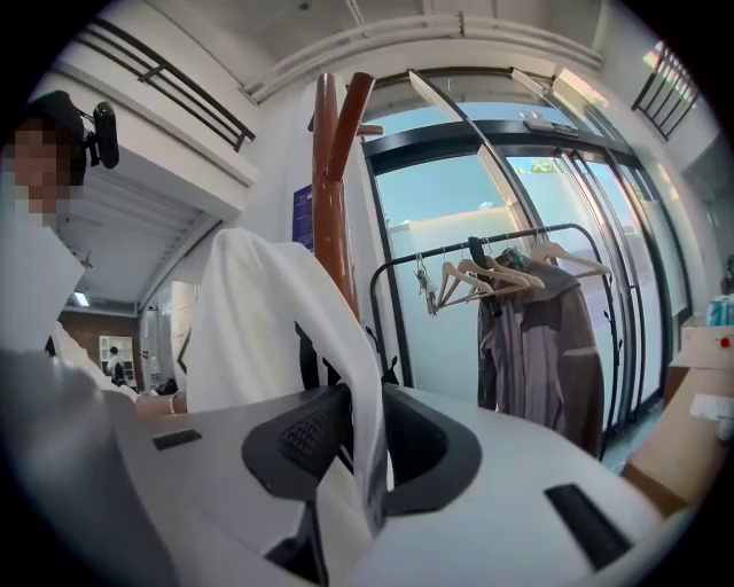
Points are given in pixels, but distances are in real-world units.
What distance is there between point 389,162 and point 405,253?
0.807 meters

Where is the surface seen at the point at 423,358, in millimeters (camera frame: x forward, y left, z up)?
(889, -309, -329)

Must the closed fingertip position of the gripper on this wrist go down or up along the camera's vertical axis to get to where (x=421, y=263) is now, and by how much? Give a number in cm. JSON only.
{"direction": "up", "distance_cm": 18.5}

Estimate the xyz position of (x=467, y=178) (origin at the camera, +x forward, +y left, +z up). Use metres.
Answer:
(1.016, -0.736, 0.879)

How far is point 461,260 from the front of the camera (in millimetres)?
584

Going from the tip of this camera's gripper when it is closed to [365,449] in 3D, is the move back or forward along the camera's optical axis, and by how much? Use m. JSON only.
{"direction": "back", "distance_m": 0.019}

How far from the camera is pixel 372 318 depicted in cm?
71.0

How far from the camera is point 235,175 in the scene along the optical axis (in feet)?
3.438

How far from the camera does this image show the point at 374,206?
98.6 cm

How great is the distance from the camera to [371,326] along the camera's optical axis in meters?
0.706

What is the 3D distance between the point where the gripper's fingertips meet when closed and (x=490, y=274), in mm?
567

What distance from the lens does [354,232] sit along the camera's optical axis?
785mm

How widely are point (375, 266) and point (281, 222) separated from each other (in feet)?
2.227

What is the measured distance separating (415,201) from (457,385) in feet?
3.933

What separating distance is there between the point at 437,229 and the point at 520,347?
2.690 ft

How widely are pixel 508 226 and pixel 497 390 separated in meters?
0.984

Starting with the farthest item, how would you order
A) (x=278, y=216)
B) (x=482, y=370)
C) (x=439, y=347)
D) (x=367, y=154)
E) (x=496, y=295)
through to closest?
1. (x=367, y=154)
2. (x=278, y=216)
3. (x=439, y=347)
4. (x=482, y=370)
5. (x=496, y=295)

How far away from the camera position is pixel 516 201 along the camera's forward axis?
80.3 centimetres

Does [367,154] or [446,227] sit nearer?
[446,227]

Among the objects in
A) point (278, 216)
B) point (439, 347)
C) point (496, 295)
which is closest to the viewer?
point (496, 295)

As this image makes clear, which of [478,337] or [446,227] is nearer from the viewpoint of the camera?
[478,337]

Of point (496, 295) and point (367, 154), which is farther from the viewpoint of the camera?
point (367, 154)

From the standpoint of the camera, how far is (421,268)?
633mm

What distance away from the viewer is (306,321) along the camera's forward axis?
10.8 cm

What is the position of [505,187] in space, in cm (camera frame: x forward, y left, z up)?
(86.1, -92.9, 74.3)

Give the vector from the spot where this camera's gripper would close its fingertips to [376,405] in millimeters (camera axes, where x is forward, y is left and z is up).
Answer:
(-12, -13, -12)
